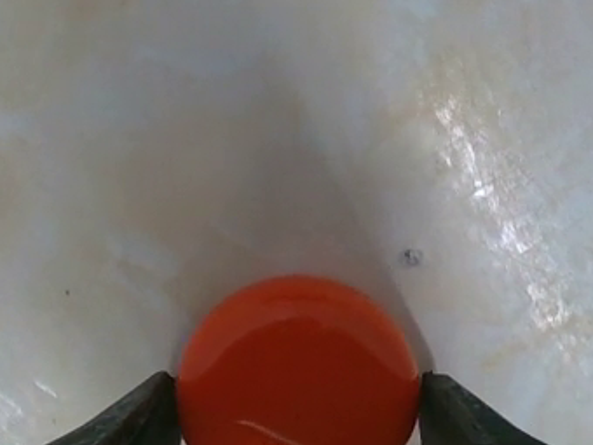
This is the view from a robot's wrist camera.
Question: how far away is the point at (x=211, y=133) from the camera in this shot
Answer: I'd say 13.9 centimeters.

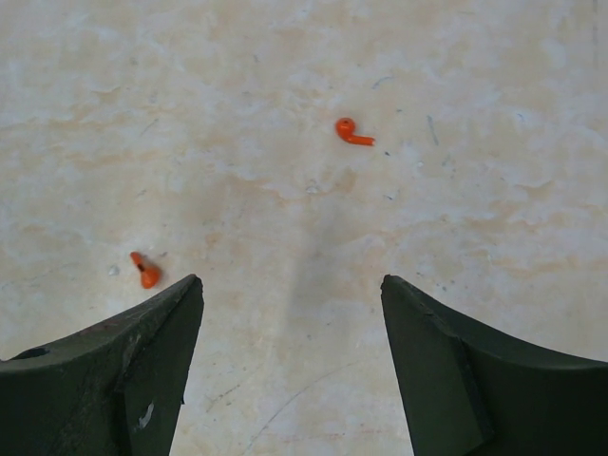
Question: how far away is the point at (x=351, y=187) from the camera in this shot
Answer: I'd say 28.3 centimeters.

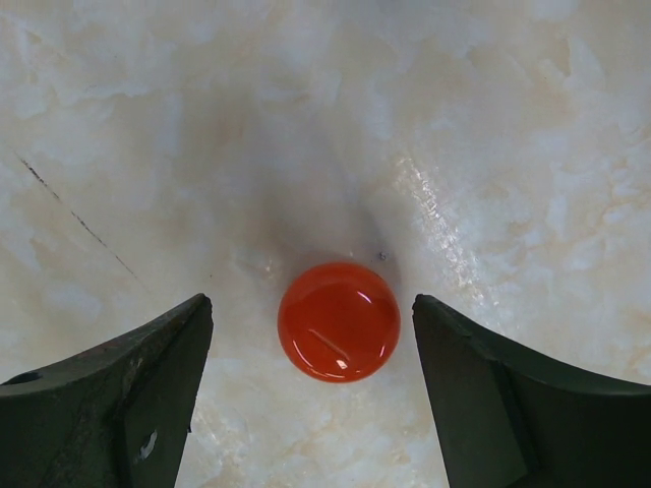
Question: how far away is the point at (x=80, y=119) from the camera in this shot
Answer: I'd say 15.8 centimeters.

